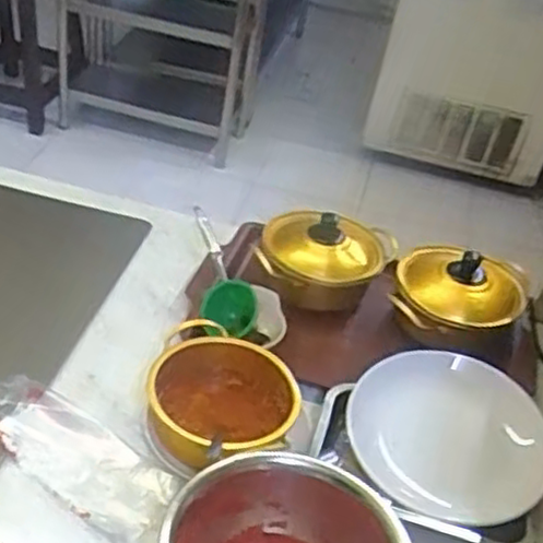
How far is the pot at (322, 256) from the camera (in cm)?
112.1
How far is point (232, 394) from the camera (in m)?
0.864
